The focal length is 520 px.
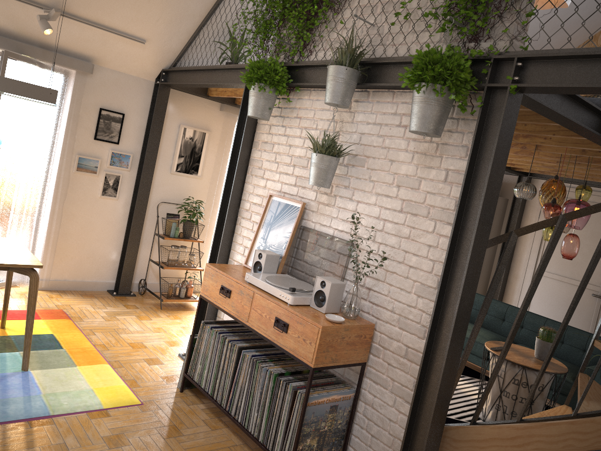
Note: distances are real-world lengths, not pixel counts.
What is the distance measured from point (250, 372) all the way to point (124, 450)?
82cm

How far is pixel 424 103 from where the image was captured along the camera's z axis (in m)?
2.67

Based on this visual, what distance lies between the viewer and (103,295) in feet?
18.4

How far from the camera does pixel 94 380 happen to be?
362 cm

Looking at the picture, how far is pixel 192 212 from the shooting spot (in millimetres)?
6001

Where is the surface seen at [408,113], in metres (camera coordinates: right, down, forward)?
(0.64, -0.53, 3.08)

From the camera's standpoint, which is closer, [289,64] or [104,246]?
[289,64]

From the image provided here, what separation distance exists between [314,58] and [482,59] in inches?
56.5

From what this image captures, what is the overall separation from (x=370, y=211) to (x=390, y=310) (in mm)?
611

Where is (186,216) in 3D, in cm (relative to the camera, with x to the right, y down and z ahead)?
(-137, 16, 625)

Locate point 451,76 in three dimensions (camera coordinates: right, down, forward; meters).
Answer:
(0.76, -0.64, 2.62)

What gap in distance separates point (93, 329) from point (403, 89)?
3376 millimetres

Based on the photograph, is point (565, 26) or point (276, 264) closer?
point (276, 264)

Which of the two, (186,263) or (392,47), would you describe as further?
(186,263)

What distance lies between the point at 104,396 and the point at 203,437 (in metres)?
0.74

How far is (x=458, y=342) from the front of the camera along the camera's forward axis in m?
2.62

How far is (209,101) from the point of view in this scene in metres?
6.17

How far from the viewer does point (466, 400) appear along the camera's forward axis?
4.82 m

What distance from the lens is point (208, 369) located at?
3.54 m

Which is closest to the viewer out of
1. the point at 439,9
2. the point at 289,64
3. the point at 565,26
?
the point at 439,9

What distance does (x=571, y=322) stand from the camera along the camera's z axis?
21.9 ft

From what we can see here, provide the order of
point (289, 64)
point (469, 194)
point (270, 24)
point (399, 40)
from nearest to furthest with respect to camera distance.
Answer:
point (469, 194) → point (399, 40) → point (289, 64) → point (270, 24)

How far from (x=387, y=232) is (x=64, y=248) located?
380cm
